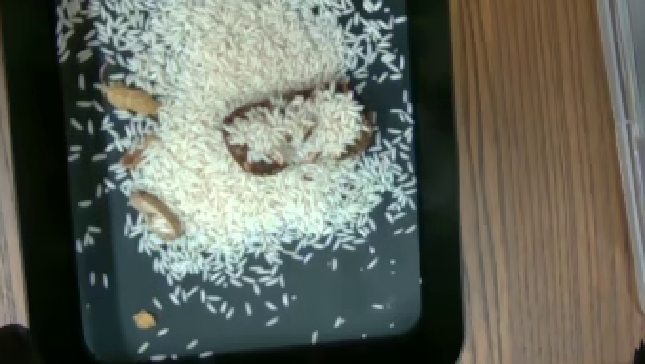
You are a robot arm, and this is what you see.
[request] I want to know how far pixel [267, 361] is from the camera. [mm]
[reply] 312 mm
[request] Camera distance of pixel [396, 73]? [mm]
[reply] 304 mm
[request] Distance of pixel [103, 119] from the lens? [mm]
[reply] 293 mm
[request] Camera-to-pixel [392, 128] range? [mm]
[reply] 307 mm
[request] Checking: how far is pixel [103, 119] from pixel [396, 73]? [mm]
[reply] 143 mm
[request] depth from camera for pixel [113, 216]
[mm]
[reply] 299 mm
